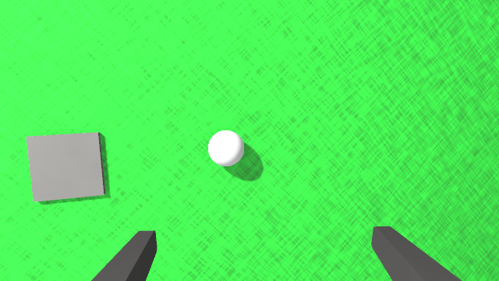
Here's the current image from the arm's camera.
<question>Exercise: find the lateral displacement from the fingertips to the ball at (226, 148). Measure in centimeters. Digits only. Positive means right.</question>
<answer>-2.0</answer>
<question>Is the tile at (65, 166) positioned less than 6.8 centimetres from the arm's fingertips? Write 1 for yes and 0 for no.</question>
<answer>0</answer>
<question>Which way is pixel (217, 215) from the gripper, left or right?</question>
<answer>left</answer>
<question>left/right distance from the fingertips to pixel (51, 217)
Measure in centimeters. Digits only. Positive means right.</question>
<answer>-14.6</answer>
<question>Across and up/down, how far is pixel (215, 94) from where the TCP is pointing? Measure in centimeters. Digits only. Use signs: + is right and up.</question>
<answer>[-2.9, 4.5]</answer>
